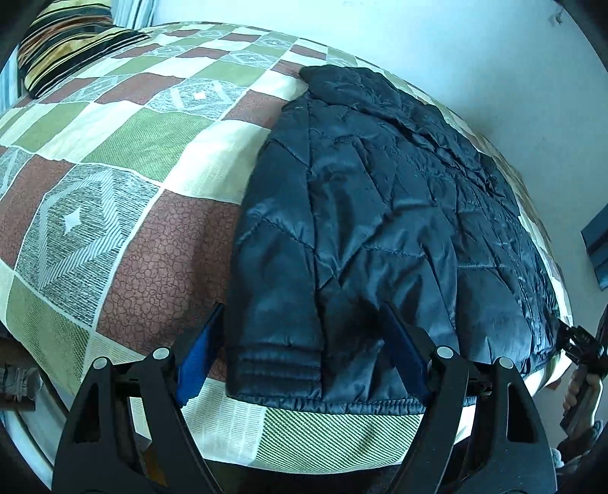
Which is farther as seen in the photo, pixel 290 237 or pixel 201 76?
pixel 201 76

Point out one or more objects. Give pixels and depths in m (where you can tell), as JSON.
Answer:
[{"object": "dark navy quilted jacket", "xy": [379, 212], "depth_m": 0.134}, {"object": "patchwork bedcover", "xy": [114, 235], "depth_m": 0.100}, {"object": "pale wall", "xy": [417, 45]}, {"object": "striped pillow", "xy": [64, 45]}]

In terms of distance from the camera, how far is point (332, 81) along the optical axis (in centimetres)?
26.3

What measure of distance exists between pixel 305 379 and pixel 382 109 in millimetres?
313

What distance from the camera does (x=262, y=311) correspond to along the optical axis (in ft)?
0.276

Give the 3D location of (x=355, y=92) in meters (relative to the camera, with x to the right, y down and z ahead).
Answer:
(0.071, -0.208, 0.262)

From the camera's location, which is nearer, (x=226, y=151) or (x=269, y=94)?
(x=226, y=151)

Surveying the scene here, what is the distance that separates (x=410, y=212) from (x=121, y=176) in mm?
201

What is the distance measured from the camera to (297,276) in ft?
0.318

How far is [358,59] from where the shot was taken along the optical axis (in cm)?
57.2

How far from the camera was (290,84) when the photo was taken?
28.8 cm

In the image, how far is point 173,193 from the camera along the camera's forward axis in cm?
13.0

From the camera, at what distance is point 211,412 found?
0.076 metres

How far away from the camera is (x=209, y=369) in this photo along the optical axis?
8.0 cm

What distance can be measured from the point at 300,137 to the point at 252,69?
258 millimetres

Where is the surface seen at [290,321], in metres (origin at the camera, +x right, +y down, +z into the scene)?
(-0.005, 0.029, 0.086)

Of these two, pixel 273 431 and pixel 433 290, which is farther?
pixel 433 290

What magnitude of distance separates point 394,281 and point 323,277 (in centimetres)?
3.9
